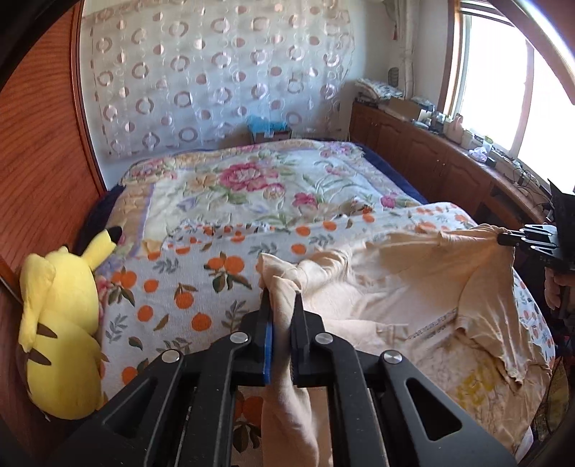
- quick q: the point at (337, 68) farther from cam than the beige T-shirt located at (413, 287)?
- yep
- Which is the more faraway one, the point at (119, 379) or the point at (226, 138)? Reply in plain English.
- That would be the point at (226, 138).
- Where along the depth axis is the point at (114, 254), counting from the camera? Reply in plain English.
- It's roughly 484 millimetres from the lens.
- What distance is there between the point at (395, 175) and the beige T-shirt located at (413, 287)? Reply in plain English.
- Roughly 1047 millimetres in a straight line.
